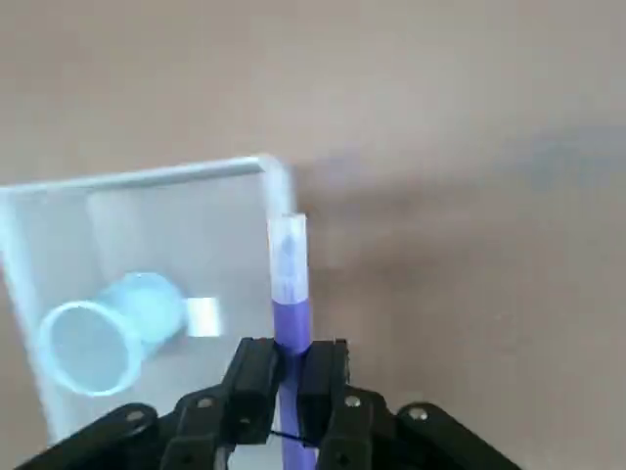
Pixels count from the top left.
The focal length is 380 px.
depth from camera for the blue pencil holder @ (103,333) approximately 40.3 cm
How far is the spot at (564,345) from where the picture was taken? approximately 38.1 cm
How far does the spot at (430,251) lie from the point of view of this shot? approximately 37.5 cm
